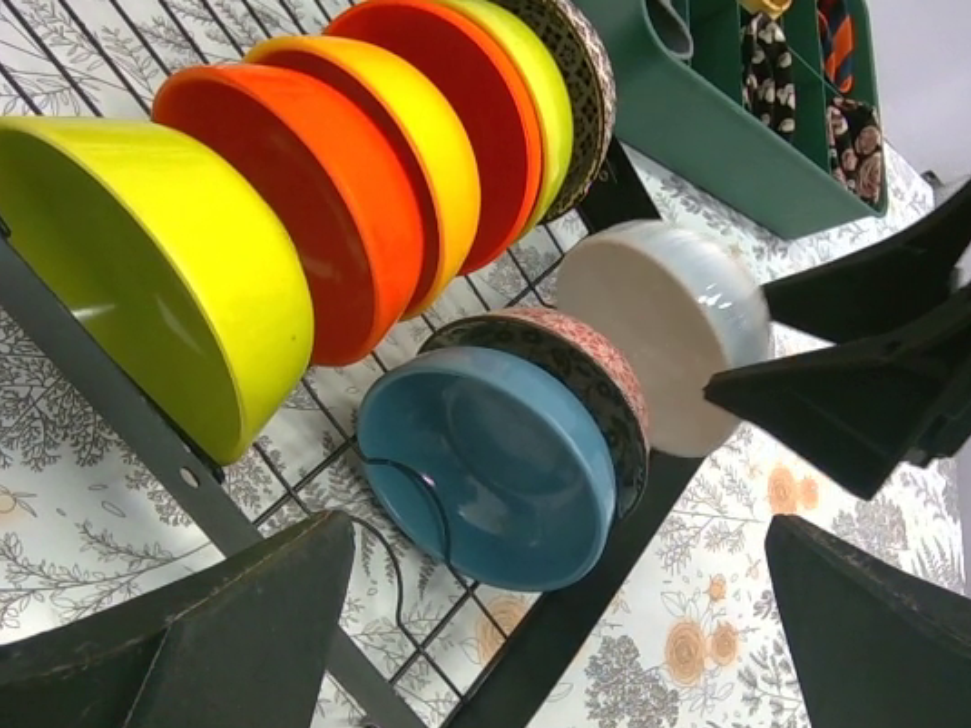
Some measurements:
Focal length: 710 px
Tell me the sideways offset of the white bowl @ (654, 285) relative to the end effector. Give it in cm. right by 3.9 cm
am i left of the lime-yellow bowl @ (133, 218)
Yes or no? no
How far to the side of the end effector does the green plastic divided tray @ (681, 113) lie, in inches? right by 3.0 in
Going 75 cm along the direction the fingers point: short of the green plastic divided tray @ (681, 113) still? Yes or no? no
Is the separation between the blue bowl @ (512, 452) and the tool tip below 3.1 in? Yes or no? no
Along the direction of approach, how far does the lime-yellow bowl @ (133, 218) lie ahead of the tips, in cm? approx. 7.4 cm
